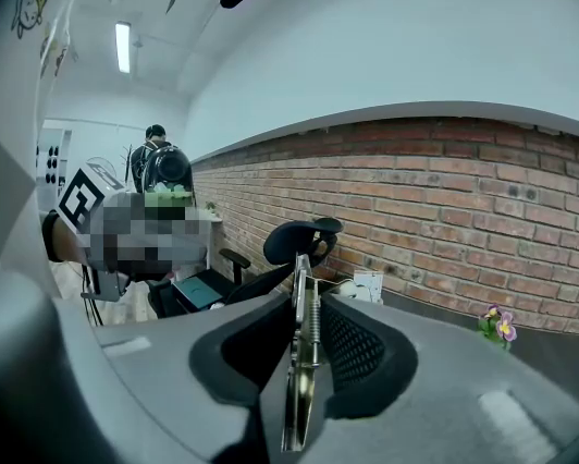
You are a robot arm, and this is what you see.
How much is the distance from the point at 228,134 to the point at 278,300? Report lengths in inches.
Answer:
I get 58.0 in.
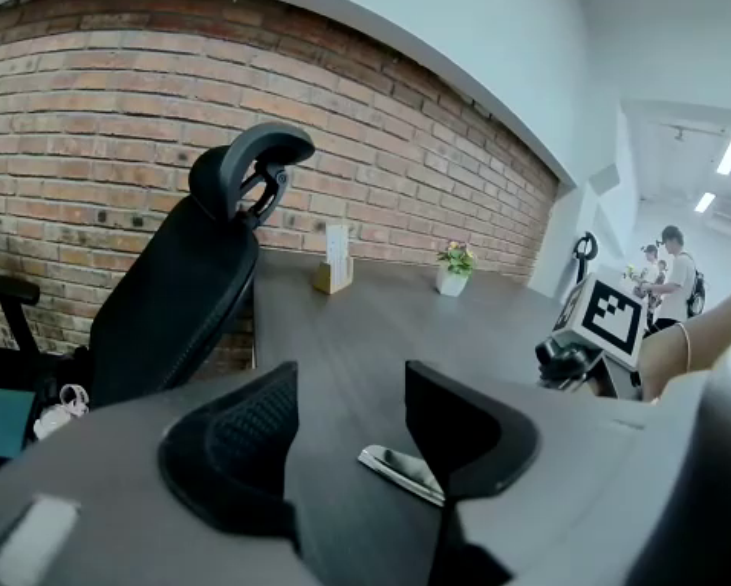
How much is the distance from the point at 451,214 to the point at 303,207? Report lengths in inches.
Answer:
I get 22.8 in.
